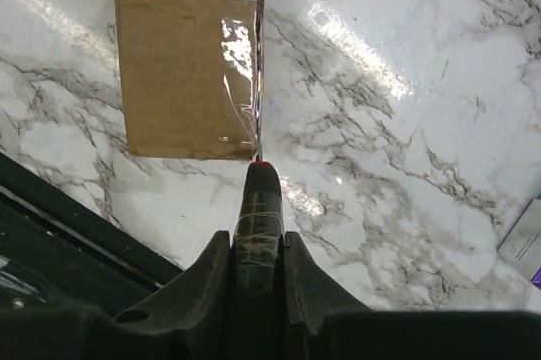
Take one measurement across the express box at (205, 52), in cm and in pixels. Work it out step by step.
Physical size: about 7.2 cm
Edge pixels: (118, 52), (262, 52)
Apparent size = 262 - 118 = 144 px
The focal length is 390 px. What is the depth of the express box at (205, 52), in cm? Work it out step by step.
Distance = focal length * physical size / apparent size = 390 * 7.2 / 144 = 19.5 cm
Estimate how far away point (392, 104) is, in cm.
29.1
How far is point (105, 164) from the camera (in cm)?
29.7
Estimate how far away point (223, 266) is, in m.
0.104
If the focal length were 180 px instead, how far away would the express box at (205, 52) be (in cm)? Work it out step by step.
Distance = focal length * physical size / apparent size = 180 * 7.2 / 144 = 9.0 cm
